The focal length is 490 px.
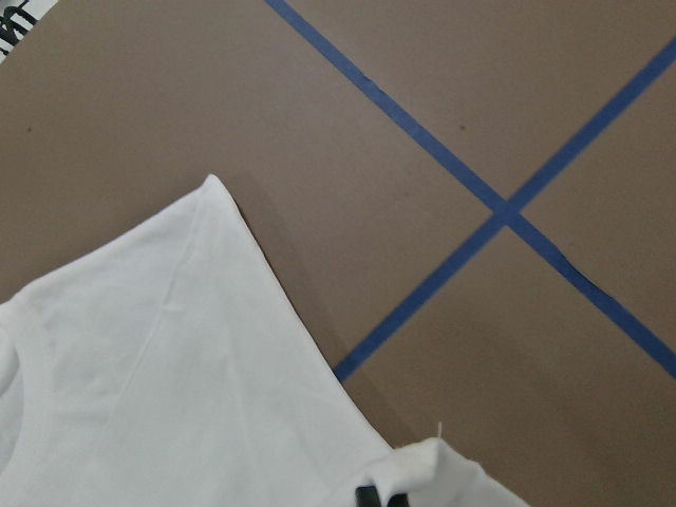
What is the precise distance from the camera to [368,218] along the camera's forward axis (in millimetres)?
317

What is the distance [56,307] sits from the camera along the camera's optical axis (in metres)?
0.37

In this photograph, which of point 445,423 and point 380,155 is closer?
point 445,423

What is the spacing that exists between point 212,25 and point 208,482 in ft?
1.08

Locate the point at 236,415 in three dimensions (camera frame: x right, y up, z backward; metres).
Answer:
(-0.065, -0.104, -0.309)

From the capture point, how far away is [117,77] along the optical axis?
15.52 inches

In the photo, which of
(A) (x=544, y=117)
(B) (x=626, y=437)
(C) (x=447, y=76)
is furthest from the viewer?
(C) (x=447, y=76)

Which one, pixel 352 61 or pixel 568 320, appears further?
pixel 352 61

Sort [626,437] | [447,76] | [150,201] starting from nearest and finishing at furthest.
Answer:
[626,437]
[447,76]
[150,201]

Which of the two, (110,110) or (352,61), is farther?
(110,110)

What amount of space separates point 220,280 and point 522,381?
0.20 m

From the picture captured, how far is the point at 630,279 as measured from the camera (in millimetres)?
271

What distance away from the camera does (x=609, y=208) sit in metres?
0.28

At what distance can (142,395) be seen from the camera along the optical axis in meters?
0.33

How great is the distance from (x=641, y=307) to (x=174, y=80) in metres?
0.35

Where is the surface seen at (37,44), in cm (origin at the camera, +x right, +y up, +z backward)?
(-26.4, 18.1, -42.5)

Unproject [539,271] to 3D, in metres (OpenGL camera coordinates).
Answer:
(0.116, -0.012, -0.284)

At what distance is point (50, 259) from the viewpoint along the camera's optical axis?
0.38 meters

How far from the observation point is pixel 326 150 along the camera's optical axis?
0.33 meters

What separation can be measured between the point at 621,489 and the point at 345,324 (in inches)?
6.75

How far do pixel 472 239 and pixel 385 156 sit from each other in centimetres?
7.9

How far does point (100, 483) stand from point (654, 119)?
0.42 meters

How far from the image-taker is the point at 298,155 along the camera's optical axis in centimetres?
33.9
